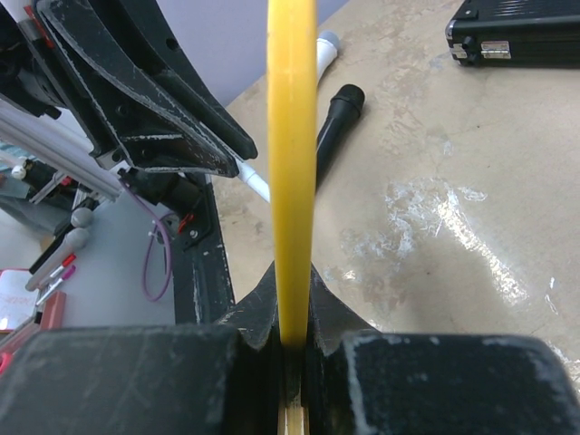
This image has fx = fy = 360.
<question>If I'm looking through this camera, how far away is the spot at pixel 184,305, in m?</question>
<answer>I'd say 0.548 m.</answer>
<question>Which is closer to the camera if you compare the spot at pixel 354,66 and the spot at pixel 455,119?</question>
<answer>The spot at pixel 455,119 is closer.</answer>
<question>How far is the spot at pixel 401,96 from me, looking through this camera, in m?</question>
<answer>About 0.508 m from the camera.</answer>
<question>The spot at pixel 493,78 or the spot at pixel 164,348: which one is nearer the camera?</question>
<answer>That's the spot at pixel 164,348.</answer>
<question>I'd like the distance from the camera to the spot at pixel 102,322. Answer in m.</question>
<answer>Looks like 0.660 m.</answer>
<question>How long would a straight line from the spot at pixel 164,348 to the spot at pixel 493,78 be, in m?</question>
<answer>0.511 m or so.</answer>
